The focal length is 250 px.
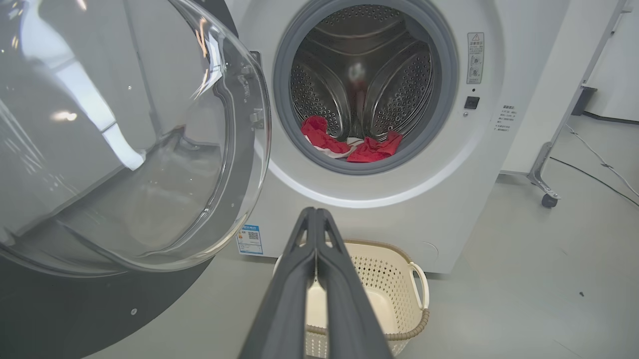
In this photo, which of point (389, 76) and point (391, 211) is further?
point (389, 76)

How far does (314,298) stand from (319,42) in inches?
24.35

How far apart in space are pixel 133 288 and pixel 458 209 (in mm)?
535

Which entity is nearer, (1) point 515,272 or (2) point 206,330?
(2) point 206,330

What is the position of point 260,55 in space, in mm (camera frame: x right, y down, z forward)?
(-95, -200, 402)

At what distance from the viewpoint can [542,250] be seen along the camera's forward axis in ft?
2.369

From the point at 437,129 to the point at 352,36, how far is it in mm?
331

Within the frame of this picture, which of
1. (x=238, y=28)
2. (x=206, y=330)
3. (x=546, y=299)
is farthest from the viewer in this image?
(x=546, y=299)

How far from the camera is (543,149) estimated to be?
3.117ft

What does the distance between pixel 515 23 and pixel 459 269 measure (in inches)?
22.40

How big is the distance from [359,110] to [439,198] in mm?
366

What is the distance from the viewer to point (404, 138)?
1.570 feet

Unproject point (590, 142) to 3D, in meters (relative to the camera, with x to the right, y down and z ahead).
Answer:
(1.833, -0.238, 1.558)

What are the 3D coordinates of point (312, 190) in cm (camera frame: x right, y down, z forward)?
(-1.1, 3.0, 53.2)

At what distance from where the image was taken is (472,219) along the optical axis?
0.508 metres

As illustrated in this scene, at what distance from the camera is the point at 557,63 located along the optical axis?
782 mm

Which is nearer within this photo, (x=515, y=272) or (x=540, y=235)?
(x=515, y=272)

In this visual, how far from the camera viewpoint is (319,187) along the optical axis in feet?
1.734

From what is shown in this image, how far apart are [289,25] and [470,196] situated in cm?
45.5

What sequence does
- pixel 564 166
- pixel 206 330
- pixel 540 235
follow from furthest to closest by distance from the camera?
pixel 564 166 → pixel 540 235 → pixel 206 330

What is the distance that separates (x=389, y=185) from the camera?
50.5 cm

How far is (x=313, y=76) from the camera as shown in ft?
2.181

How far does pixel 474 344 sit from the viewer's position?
19.00 inches
